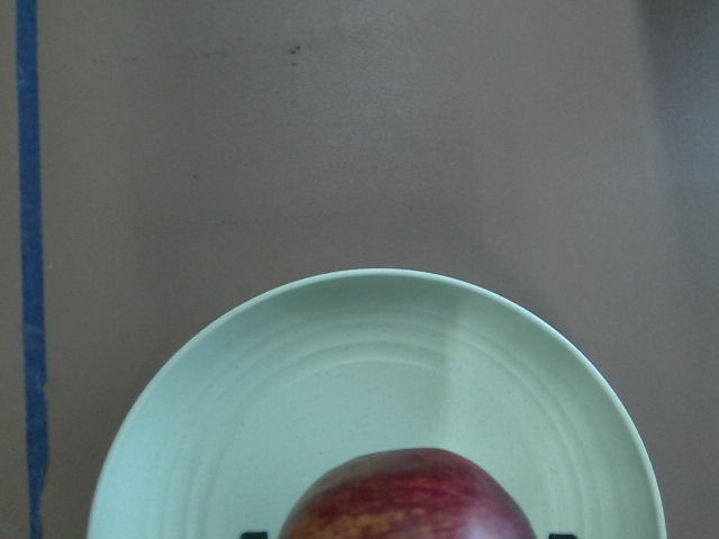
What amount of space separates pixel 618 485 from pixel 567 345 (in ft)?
0.199

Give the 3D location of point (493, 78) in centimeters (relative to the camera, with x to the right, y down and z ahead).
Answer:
(6.3, -8.9, 24.5)

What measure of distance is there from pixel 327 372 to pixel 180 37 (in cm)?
17.0

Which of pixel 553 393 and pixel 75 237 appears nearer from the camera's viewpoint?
pixel 553 393

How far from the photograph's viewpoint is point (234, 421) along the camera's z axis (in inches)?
8.81

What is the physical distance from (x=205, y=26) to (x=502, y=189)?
0.160 metres

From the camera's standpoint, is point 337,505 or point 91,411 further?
point 91,411

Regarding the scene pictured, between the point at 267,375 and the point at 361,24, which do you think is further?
the point at 361,24

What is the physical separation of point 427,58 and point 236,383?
172 millimetres

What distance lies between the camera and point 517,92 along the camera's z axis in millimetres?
244

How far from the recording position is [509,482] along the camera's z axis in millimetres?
224

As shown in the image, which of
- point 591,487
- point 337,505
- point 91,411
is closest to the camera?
point 337,505

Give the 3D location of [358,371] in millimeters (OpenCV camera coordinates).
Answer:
(-1, 45, 227)

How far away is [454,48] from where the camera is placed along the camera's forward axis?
24.5 cm

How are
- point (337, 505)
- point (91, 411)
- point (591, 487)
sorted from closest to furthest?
point (337, 505), point (591, 487), point (91, 411)

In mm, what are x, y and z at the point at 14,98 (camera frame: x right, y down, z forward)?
(-162, -79, 242)

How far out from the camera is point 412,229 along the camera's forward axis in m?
0.240

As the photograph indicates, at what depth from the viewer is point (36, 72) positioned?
0.796 ft

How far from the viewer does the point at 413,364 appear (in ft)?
0.742

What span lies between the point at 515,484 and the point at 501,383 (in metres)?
0.044

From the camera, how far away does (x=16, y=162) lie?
240 mm

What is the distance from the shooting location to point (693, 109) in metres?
0.245

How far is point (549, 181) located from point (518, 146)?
0.072 feet
